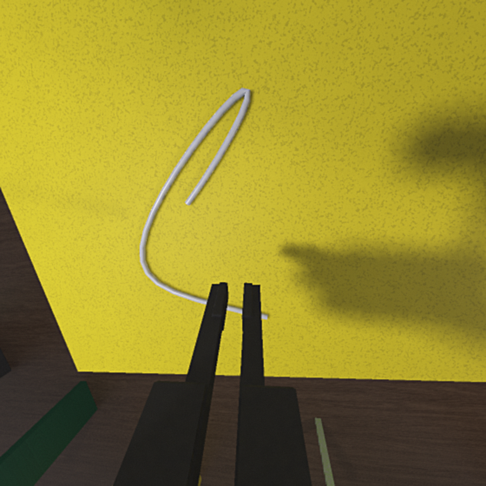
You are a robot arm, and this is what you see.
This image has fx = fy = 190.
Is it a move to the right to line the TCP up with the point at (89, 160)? No
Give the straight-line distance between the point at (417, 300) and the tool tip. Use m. The fingertips are 0.185 m from the point at (417, 300).
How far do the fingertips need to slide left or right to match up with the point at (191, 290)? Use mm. 60 mm to the left or so.
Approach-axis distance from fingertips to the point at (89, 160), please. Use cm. 12.3 cm or so.
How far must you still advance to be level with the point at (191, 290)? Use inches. Estimated 2.7 in.
